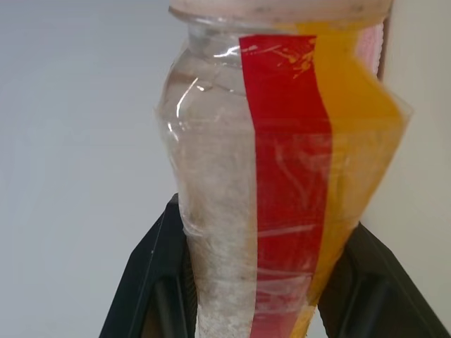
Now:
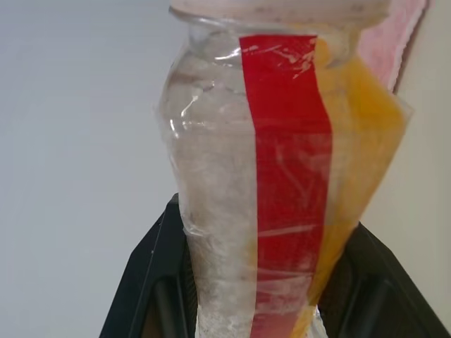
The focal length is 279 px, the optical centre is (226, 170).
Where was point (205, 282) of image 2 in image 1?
on the gripper
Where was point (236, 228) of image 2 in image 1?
moved
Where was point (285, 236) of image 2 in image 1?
on the gripper
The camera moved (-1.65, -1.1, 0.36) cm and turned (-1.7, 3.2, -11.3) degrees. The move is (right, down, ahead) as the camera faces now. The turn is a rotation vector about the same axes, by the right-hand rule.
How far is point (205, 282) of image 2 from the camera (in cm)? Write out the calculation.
In image 1: it moves with the camera, so can't triangulate
Depth by eye ~ 7.1 cm
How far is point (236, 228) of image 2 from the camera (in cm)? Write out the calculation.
In image 1: it moved, so can't triangulate
Depth by eye ~ 6.2 cm
